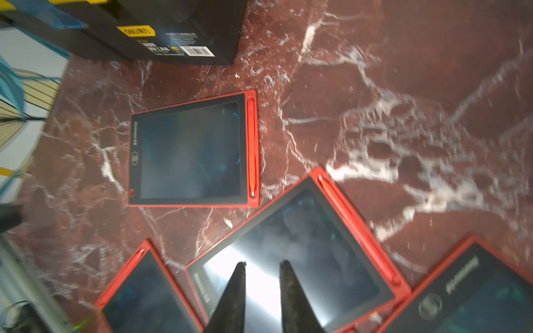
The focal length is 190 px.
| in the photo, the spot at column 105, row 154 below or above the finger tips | Above. |
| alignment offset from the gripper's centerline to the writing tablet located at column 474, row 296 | Right 188 mm / down 84 mm. |
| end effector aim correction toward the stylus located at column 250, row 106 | Left 17 mm / up 40 mm. |
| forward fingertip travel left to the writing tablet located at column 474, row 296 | 38 mm. |
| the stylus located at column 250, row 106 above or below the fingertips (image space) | Above. |
